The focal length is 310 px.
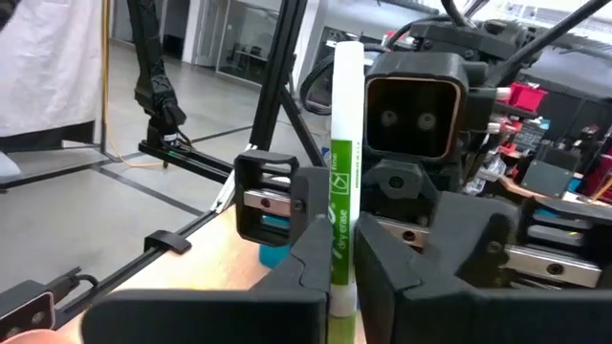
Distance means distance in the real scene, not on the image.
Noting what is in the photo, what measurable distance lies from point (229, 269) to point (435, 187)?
0.336 m

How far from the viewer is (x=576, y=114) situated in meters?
3.765

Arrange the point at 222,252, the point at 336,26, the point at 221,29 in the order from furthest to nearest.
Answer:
1. the point at 221,29
2. the point at 336,26
3. the point at 222,252

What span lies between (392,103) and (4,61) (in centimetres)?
233.4

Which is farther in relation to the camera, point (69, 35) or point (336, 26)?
point (336, 26)

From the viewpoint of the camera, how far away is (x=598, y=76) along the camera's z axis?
3.765 m

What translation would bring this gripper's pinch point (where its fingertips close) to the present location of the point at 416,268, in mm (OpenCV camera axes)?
(13, 2, -43)

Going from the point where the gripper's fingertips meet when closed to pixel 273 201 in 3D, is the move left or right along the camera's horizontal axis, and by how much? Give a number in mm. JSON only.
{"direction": "left", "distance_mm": 30}

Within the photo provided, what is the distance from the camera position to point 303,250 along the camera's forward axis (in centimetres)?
7.6

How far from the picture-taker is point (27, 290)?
0.259 m

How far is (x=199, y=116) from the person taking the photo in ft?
12.395

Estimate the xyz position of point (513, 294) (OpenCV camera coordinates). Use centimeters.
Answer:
(2.3, 1.4, 3.5)

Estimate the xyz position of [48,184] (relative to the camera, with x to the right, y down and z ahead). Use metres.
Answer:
(-1.562, 0.070, 1.845)

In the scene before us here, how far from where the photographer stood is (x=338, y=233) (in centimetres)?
9.6

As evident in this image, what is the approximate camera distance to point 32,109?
6.155 feet

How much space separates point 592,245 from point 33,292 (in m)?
0.382

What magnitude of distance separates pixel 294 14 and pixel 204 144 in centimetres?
276.2

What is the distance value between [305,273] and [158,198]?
2232 millimetres

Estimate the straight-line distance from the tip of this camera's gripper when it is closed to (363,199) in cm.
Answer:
5.9

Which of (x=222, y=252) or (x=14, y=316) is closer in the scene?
(x=14, y=316)

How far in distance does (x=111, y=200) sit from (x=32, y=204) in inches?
14.29

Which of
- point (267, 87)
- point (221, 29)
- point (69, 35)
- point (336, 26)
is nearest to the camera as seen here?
point (267, 87)

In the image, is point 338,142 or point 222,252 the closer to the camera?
point 338,142

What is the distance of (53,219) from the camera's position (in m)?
1.590

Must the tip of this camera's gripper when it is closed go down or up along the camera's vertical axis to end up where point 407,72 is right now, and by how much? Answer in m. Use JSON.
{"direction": "up", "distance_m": 0.066}

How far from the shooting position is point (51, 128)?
6.625 ft

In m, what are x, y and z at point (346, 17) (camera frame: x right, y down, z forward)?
(0.622, -2.469, 4.880)
